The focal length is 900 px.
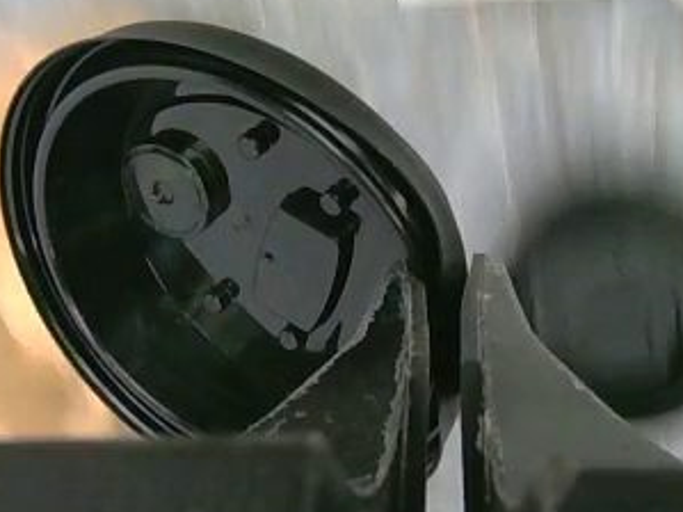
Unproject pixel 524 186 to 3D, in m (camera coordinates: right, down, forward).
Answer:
(0.078, -0.030, 0.373)

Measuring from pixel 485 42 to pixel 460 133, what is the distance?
4.2 cm

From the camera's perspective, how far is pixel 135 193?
175mm

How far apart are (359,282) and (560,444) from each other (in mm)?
83

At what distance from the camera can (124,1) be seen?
432 mm

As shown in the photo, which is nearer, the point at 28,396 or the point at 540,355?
the point at 540,355

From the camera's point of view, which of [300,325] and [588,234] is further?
[588,234]

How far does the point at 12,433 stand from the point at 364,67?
0.24 m

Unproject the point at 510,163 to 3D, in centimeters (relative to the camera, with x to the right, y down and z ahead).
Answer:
(7.2, -3.9, 37.2)

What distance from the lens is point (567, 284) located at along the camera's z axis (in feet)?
1.07

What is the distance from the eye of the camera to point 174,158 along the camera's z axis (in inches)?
6.47

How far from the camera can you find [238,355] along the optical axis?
182mm

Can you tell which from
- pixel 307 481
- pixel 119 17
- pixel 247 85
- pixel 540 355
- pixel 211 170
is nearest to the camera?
pixel 307 481

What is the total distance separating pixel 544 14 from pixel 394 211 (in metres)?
0.23

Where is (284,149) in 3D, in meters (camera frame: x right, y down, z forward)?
(-0.009, -0.018, 0.151)

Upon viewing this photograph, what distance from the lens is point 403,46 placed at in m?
0.37

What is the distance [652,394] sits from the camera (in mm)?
326

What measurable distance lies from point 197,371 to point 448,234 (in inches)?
2.70

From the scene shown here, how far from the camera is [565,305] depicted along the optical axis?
13.10 inches

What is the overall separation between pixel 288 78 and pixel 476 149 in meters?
0.25

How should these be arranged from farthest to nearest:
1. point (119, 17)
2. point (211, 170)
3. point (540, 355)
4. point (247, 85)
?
point (119, 17), point (211, 170), point (247, 85), point (540, 355)

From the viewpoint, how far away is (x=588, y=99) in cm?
34.4

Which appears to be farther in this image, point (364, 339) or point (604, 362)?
point (604, 362)
